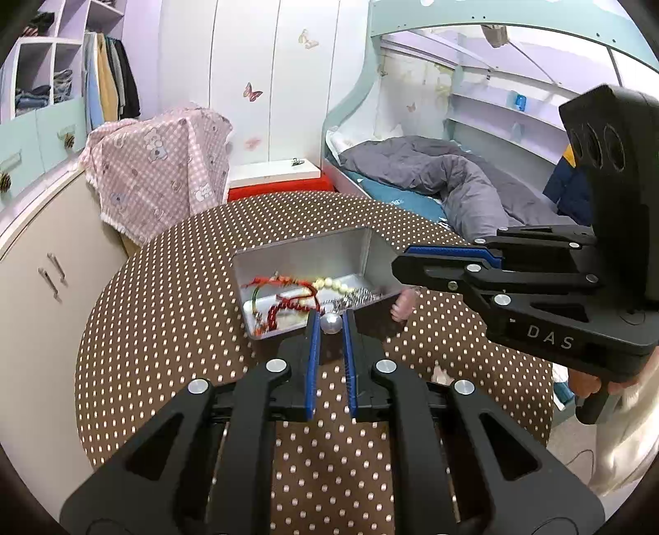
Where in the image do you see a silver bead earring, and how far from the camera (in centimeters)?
(330, 323), 12.6 centimeters

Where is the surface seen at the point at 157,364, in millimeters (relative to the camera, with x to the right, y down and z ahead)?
(-160, 102, 180)

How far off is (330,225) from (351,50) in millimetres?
1630

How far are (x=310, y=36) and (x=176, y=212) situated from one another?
1.35m

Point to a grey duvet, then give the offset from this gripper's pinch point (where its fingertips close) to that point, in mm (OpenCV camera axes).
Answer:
(445, 177), offset (553, -407, 973)

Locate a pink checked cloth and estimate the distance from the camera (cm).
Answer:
(160, 165), 75.5 cm

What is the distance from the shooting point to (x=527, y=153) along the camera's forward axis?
1.24 metres

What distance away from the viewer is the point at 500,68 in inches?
47.06

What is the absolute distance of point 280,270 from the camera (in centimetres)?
24.5

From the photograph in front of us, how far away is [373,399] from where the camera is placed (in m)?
0.07

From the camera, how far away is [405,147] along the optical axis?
145.2cm

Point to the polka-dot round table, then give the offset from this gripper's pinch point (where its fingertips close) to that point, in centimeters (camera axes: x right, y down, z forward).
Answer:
(172, 313), offset (-16.9, 2.8, 10.0)

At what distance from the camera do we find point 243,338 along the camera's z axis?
0.22 metres

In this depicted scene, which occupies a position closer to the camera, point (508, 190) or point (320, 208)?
point (320, 208)

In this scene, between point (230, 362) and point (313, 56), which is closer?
point (230, 362)

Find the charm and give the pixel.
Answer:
(402, 305)

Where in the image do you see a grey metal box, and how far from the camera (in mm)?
(372, 255), 269 mm

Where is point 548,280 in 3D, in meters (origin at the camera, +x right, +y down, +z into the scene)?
(0.091, 0.011, 0.077)

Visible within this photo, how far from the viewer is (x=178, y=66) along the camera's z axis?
993mm

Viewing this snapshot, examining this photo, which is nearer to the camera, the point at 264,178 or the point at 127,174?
the point at 127,174

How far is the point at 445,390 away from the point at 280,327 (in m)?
0.18

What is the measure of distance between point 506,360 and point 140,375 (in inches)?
14.18

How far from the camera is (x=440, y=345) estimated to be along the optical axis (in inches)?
8.83
